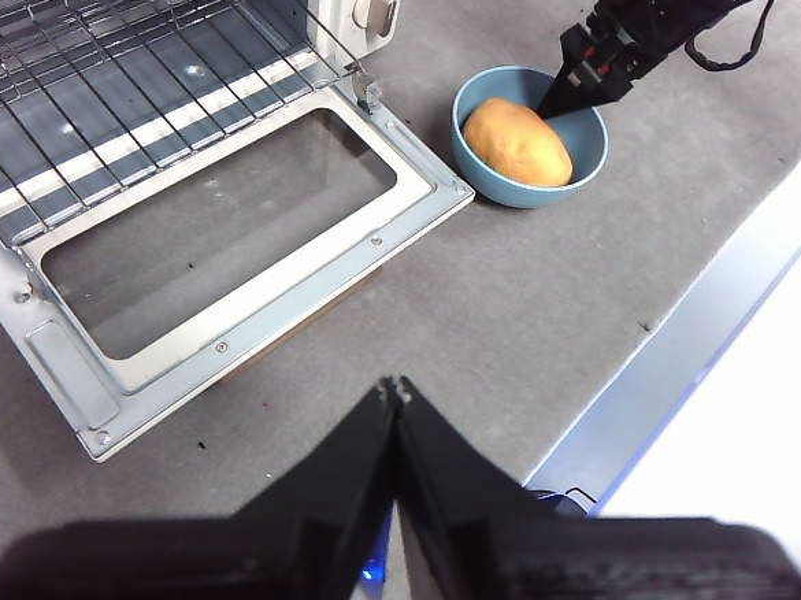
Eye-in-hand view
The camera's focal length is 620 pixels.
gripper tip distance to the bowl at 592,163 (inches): 15.3
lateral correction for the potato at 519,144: right
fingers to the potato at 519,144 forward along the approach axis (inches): 13.9
